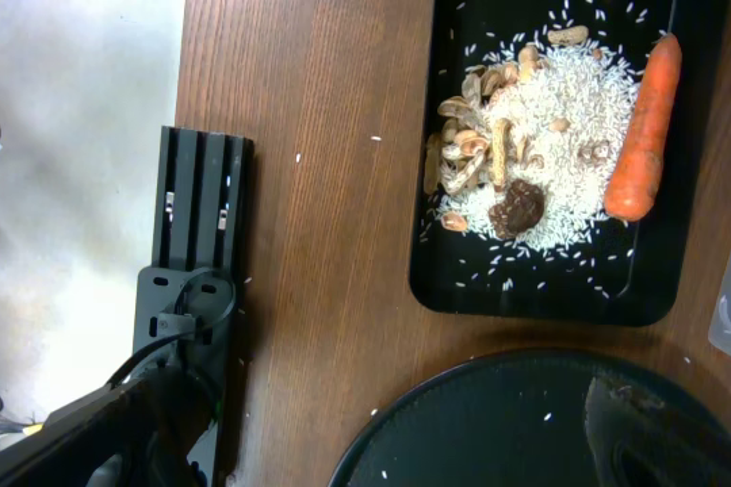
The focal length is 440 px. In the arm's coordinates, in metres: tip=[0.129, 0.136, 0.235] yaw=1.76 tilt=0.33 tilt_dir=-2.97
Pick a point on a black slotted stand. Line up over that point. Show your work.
Black slotted stand: pixel (192, 232)
Spot straight below the gripper: (374, 247)
Offset right in the image ≈ -0.134 m
Offset up in the image ≈ 0.012 m
Image right, in the arm's axes = (cos(yaw), sin(yaw)) = (cos(1.76), sin(1.76)) = (-0.188, 0.982)
Image up, in the arm's axes = (-sin(yaw), cos(yaw)) = (-0.982, -0.188)
Move = offset right × image right + offset up × image up = -0.134 × (-0.188, 0.982) + 0.012 × (-0.982, -0.188) = (0.013, -0.134) m
New position = tip + move = (0.129, 0.136) + (0.013, -0.134) = (0.142, 0.002) m
Distance to move = √(0.013² + (-0.134)²) = 0.135 m
Lined up before moving (within 0.02 m)? 0.135 ≥ 0.02, so no
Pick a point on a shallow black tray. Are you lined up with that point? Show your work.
Shallow black tray: pixel (552, 292)
Spot straight below the gripper: (374, 247)
Offset right in the image ≈ 0.138 m
Offset up in the image ≈ -0.034 m
Image right, in the arm's axes = (cos(yaw), sin(yaw)) = (cos(1.76), sin(1.76)) = (-0.188, 0.982)
Image up, in the arm's axes = (-sin(yaw), cos(yaw)) = (-0.982, -0.188)
Move = offset right × image right + offset up × image up = 0.138 × (-0.188, 0.982) + (-0.034) × (-0.982, -0.188) = (0.007, 0.142) m
New position = tip + move = (0.129, 0.136) + (0.007, 0.142) = (0.136, 0.278) m
Distance to move = √(0.007² + 0.142²) = 0.142 m
Lined up (within 0.02 m)? 0.142 ≥ 0.02, so no
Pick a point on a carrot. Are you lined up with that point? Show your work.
Carrot: pixel (639, 129)
Spot straight below the gripper: (374, 247)
Offset right in the image ≈ 0.185 m
Offset up in the image ≈ 0.090 m
Image right, in the arm's axes = (cos(yaw), sin(yaw)) = (cos(1.76), sin(1.76)) = (-0.188, 0.982)
Image up, in the arm's axes = (-sin(yaw), cos(yaw)) = (-0.982, -0.188)
Move = offset right × image right + offset up × image up = 0.185 × (-0.188, 0.982) + 0.090 × (-0.982, -0.188) = (-0.123, 0.165) m
New position = tip + move = (0.129, 0.136) + (-0.123, 0.165) = (0.006, 0.301) m
Distance to move = √((-0.123)² + 0.165²) = 0.206 m
Lined up (within 0.02 m)? 0.206 ≥ 0.02, so no
